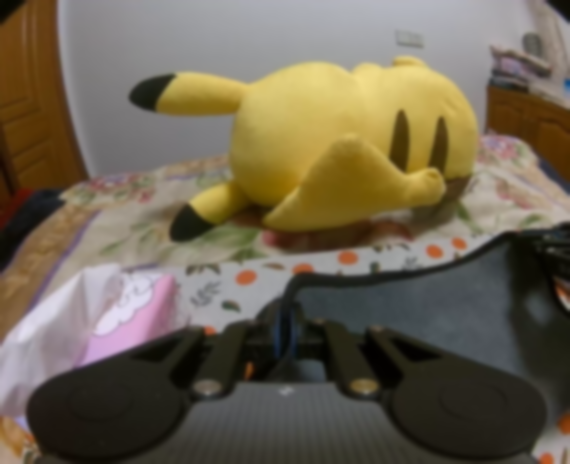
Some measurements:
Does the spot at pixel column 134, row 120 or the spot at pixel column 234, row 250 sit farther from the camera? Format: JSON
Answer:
{"value": "spot at pixel column 134, row 120"}
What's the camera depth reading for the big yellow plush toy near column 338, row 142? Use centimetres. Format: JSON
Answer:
{"value_cm": 21.9}
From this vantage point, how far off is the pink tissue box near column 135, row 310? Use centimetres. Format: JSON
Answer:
{"value_cm": 15.3}
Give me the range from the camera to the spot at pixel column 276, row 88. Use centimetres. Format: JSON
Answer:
{"value_cm": 28.6}
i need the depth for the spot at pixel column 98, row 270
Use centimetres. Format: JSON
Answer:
{"value_cm": 14.9}
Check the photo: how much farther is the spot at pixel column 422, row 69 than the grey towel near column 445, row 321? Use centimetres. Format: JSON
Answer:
{"value_cm": 12.1}
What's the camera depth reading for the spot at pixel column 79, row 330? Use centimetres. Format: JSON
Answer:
{"value_cm": 11.8}
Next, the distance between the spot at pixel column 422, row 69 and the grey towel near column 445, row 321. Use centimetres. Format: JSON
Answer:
{"value_cm": 36.4}
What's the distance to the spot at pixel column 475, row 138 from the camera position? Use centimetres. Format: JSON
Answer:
{"value_cm": 29.6}
